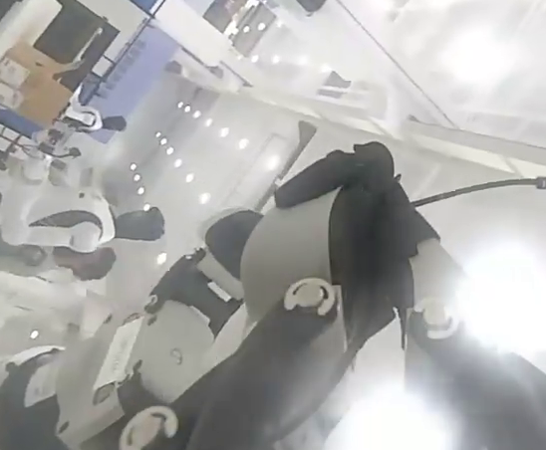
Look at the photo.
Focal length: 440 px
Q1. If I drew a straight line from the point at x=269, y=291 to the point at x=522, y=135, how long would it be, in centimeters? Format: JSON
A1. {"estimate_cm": 565}

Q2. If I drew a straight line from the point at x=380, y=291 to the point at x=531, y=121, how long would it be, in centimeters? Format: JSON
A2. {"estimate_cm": 561}

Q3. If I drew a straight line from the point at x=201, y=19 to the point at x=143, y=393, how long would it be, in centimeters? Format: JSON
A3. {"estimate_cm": 680}

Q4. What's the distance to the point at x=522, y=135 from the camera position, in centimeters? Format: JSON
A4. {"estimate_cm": 477}

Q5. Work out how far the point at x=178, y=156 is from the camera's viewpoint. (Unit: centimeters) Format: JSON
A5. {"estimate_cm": 731}

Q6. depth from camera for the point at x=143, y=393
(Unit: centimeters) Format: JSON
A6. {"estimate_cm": 23}

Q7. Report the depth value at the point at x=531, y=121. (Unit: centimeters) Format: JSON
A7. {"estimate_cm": 466}

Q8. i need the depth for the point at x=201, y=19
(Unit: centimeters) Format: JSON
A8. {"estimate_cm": 633}

